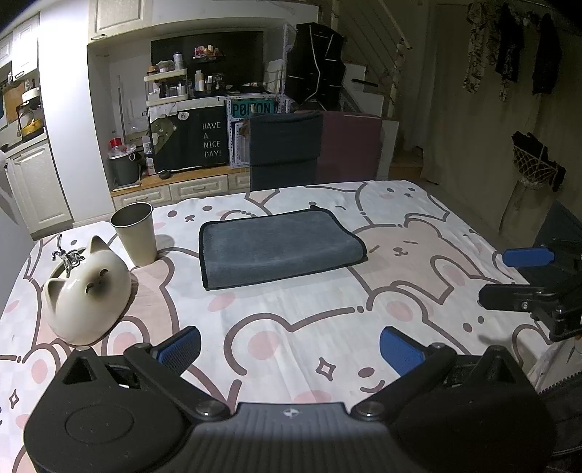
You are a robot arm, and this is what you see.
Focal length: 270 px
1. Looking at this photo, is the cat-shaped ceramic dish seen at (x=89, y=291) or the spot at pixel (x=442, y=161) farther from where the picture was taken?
the spot at pixel (x=442, y=161)
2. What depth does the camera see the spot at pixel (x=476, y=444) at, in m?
approx. 0.039 m
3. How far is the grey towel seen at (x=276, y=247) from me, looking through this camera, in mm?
approx. 508 mm
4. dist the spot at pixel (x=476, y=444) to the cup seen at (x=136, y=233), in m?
approx. 0.493 m
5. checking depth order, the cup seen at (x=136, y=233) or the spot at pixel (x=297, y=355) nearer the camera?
the spot at pixel (x=297, y=355)
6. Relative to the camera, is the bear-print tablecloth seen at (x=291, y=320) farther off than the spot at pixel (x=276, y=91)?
no
